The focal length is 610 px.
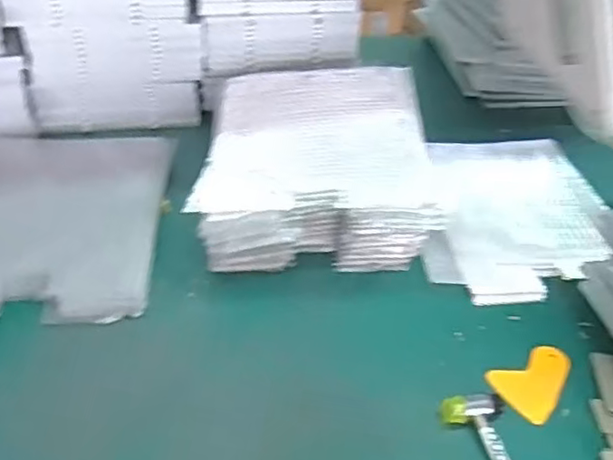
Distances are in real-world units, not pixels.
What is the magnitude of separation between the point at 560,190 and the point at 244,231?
509mm

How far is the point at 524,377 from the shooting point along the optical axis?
0.661 meters

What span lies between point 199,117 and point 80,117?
0.189 meters

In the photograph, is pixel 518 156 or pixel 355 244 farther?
pixel 518 156

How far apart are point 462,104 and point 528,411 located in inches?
27.13

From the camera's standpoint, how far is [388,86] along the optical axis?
0.825 m

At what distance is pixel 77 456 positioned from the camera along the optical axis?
24.49 inches

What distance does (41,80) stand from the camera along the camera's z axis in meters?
0.908

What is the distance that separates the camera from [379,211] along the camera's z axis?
63.6 cm

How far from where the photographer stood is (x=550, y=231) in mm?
828

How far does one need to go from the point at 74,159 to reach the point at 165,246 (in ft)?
0.765

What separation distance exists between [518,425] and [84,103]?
30.17 inches

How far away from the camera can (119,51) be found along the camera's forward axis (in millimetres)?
915

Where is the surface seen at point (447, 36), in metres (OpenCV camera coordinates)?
(0.264, -0.362, 1.141)

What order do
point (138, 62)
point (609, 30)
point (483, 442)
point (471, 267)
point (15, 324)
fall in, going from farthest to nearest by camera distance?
point (138, 62) > point (471, 267) > point (15, 324) > point (483, 442) > point (609, 30)

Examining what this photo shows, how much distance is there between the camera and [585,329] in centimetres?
72.2

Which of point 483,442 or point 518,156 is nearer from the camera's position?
point 483,442

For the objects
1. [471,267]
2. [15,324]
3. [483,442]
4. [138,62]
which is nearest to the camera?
[483,442]

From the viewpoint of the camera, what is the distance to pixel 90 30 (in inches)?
34.81

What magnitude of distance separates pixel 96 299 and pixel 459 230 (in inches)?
18.59

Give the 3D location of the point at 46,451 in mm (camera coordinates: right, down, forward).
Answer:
(-259, 220, 606)

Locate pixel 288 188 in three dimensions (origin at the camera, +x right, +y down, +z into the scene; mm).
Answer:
(-20, -46, 675)

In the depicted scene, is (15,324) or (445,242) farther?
(445,242)
